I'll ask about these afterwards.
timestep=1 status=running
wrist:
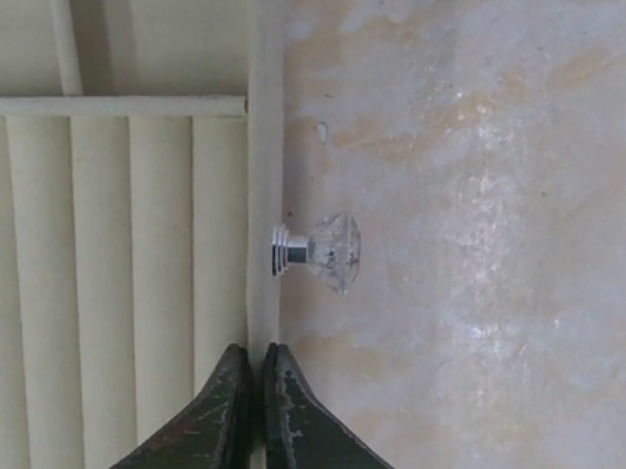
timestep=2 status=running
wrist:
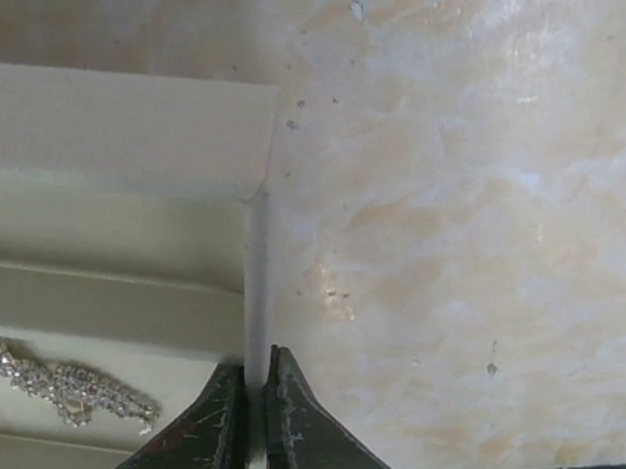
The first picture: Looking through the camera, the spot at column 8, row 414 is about 19 cm away.
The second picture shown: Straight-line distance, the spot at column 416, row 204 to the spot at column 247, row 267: 12 cm.
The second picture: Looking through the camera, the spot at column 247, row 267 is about 10 cm away.
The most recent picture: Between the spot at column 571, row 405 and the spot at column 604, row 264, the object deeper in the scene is the spot at column 571, row 405.
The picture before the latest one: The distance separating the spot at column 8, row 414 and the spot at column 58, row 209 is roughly 7 cm.
